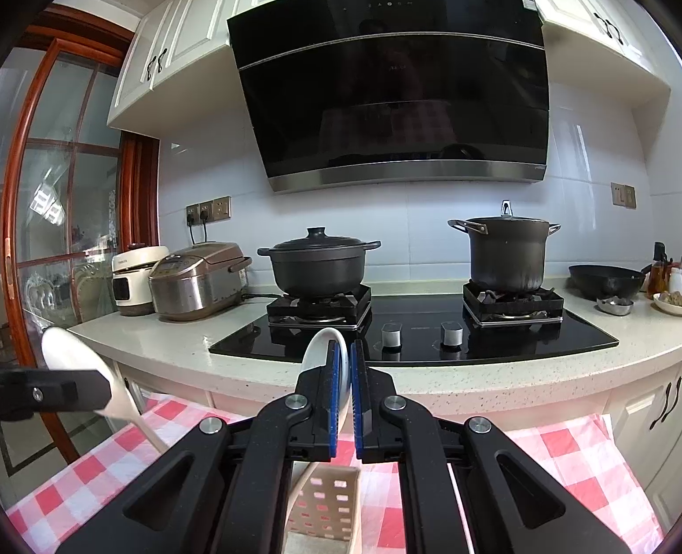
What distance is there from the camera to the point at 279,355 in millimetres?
457

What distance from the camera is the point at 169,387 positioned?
0.46 meters

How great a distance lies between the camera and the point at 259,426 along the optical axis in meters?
0.07

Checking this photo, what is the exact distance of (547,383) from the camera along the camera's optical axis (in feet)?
0.88

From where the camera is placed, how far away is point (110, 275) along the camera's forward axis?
3.544 ft

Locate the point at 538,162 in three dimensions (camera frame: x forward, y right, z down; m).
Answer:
(0.620, 0.607, -0.359)

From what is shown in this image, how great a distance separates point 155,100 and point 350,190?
881 millimetres

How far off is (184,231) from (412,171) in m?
1.01

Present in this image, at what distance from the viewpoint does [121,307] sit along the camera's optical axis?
76.8 cm

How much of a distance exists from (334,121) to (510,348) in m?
0.71

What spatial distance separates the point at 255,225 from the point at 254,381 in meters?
0.75

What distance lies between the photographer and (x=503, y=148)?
2.072ft

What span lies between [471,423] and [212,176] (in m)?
1.22

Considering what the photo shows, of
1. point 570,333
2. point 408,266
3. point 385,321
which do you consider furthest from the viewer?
point 408,266

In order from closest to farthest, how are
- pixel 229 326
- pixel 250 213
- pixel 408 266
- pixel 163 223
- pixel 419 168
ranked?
pixel 229 326 < pixel 419 168 < pixel 408 266 < pixel 250 213 < pixel 163 223

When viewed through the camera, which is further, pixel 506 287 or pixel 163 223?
pixel 163 223

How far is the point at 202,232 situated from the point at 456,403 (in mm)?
1130

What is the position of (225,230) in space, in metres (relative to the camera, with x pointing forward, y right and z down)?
(1.038, -0.475, -0.194)

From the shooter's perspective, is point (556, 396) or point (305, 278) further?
point (305, 278)

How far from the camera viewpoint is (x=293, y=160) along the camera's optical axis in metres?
0.79

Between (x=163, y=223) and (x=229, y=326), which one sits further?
(x=163, y=223)

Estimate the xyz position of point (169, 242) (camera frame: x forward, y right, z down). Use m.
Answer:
(1.133, -0.841, -0.174)

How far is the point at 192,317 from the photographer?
70.0cm
